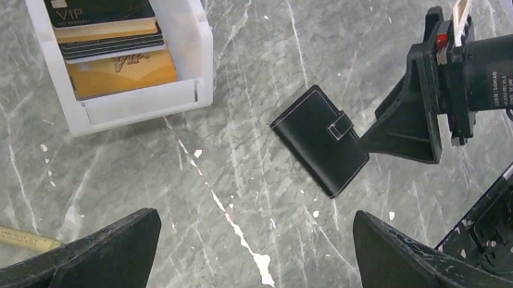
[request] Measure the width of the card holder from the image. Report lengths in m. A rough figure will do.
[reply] 0.10
